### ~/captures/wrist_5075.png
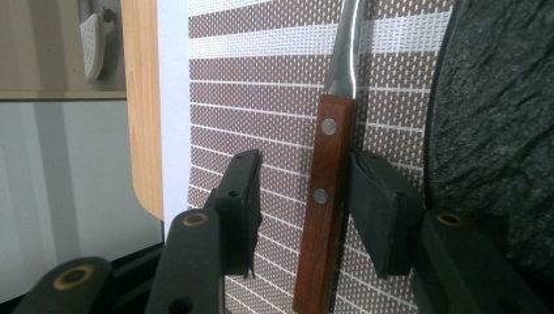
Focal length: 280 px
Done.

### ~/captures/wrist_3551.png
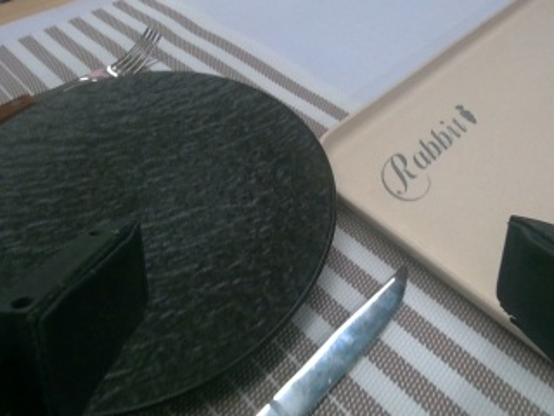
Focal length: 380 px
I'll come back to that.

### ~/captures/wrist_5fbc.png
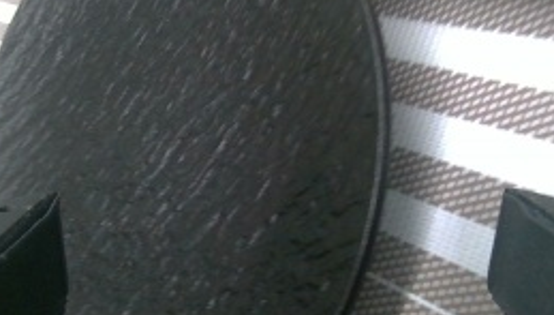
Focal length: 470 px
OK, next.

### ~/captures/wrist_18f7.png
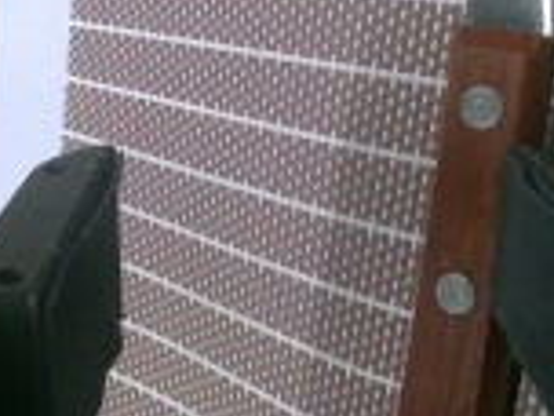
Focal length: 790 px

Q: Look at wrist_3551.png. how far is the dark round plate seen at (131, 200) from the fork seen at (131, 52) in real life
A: 166 mm
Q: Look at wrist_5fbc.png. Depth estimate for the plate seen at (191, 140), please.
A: 157 mm
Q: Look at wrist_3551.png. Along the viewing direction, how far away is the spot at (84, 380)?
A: 66 mm
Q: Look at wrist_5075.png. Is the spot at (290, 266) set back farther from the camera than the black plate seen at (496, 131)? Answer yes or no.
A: Yes
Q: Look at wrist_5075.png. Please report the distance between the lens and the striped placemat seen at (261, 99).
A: 134 mm
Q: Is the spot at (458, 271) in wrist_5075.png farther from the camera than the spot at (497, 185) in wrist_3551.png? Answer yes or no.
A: No
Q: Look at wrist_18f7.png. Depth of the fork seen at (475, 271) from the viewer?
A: 109 mm
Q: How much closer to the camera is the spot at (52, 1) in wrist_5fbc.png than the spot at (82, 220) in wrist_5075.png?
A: 841 mm
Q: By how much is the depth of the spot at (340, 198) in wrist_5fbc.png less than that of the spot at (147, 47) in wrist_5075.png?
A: 113 mm
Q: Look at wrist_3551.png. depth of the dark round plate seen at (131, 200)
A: 209 mm
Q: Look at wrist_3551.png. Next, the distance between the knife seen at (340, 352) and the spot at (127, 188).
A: 144 mm
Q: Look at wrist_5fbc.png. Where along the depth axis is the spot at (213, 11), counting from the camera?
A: 158 mm
